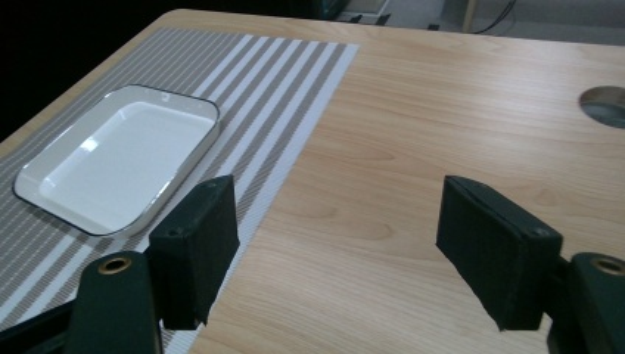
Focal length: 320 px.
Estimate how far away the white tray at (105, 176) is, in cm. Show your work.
Physical size ≈ 14.8 cm
Opposite edges: (65, 219), (170, 93)
Apparent size = √((170 - 65)² + (219 - 93)²) = 164 px
Depth = focal length · physical size / apparent size = 320 · 14.8 / 164 = 28.9 cm
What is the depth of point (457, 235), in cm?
9.0
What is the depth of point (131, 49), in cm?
42.6
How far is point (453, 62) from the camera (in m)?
0.312
